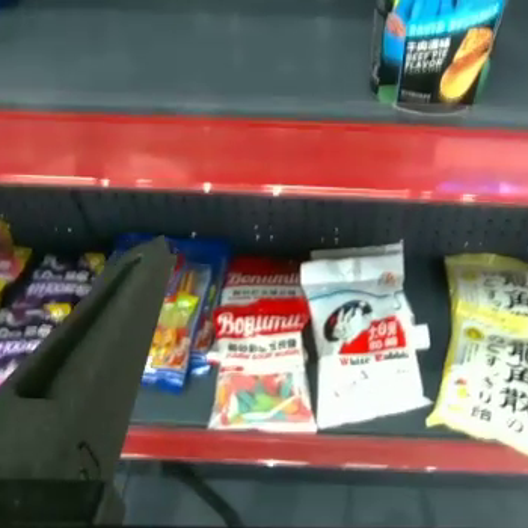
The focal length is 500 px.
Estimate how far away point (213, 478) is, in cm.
91.6
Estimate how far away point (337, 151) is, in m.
0.27
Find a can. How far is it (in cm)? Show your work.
Location: (438, 55)
Edge pixels: (373, 56), (489, 56)
Size in pixels = 489 - 373 = 116 px
Real size ≈ 6.0 cm
Depth = focal length * real size / size in pixels = 500 * 6.0 / 116 = 25.9 cm
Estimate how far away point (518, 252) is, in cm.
75.2
